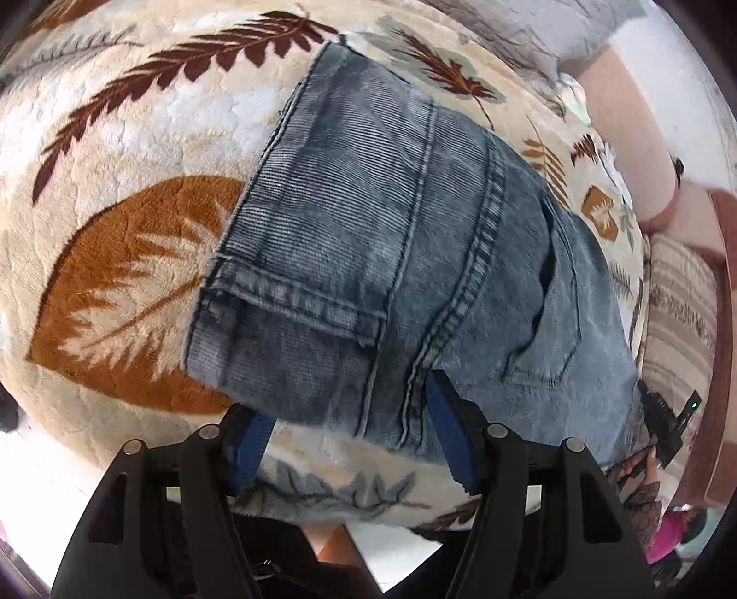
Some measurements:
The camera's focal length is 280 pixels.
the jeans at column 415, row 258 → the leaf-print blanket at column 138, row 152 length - 145 mm
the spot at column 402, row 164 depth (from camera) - 109 mm
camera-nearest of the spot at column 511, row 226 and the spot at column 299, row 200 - The spot at column 299, row 200
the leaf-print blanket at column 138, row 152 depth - 96 mm
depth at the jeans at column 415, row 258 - 110 mm
